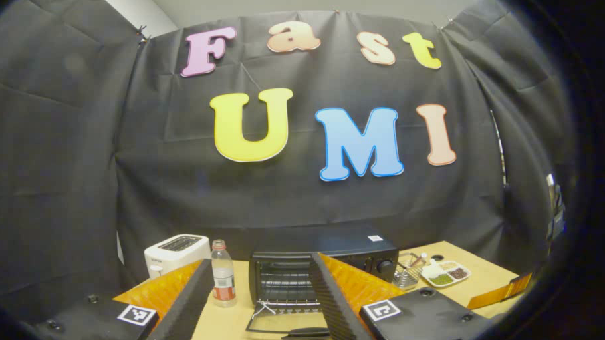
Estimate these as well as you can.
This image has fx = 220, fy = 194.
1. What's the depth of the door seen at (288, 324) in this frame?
39.7 cm
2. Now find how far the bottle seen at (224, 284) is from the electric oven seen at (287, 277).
18.8 cm
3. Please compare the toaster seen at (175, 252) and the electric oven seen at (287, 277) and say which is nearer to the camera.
the toaster
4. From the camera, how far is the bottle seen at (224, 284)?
44.3 cm
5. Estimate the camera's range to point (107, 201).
62.0 cm
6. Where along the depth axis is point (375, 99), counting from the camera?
88.0 cm
